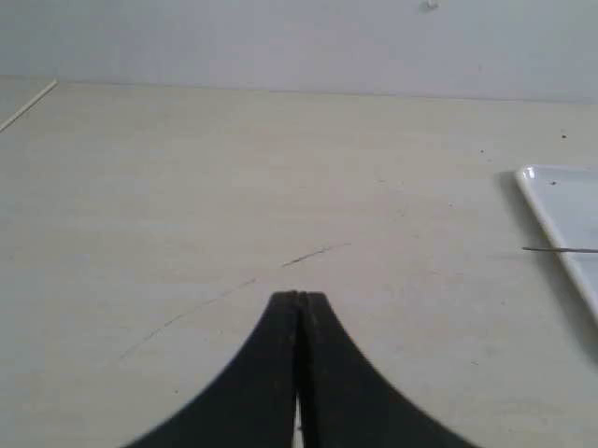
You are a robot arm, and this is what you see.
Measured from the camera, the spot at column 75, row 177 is 48.0 centimeters away.
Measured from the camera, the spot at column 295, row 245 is 40.0 centimeters away.
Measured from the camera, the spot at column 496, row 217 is 43.9 centimeters away.
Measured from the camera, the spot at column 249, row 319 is 33.3 centimeters away.
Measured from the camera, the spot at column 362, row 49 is 64.3 centimeters away.
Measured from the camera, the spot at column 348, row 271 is 37.6 centimeters away.
